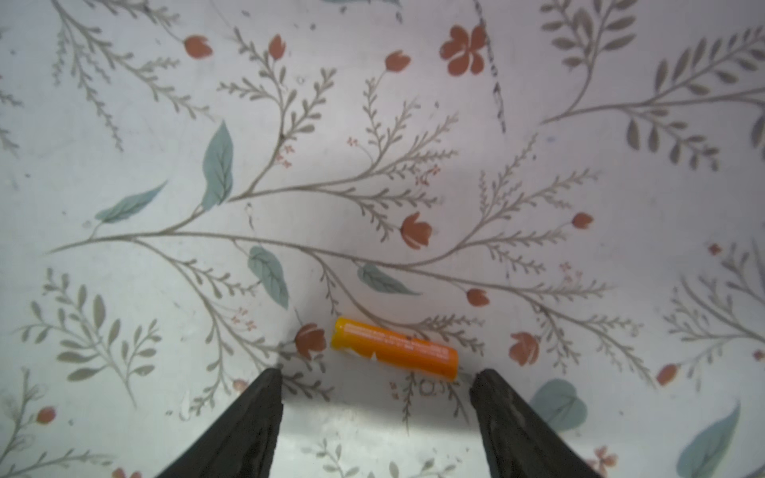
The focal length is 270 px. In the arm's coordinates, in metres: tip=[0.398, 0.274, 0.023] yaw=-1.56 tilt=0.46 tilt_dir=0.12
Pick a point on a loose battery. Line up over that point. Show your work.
Loose battery: at (395, 351)
Spot straight below the gripper: (377, 378)
Offset right in the image: about 0.006 m
Offset up in the image: about 0.011 m
Image right, in the arm's axes = (cos(yaw), sin(yaw)) = (cos(-1.56), sin(-1.56)) = (0.011, -1.000)
Image up, in the arm's axes = (-sin(yaw), cos(yaw)) = (1.000, 0.011)
Move = offset right * image right + offset up * image up = 0.006 * (0.011, -1.000) + 0.011 * (1.000, 0.011) = (0.011, -0.006) m
New position = tip + move = (0.398, 0.274) + (0.011, -0.006) = (0.409, 0.268) m
Length of the move = sqrt(0.011^2 + (-0.006)^2) = 0.013 m
Lined up to begin with (within 0.02 m)? 0.013 < 0.02, so yes
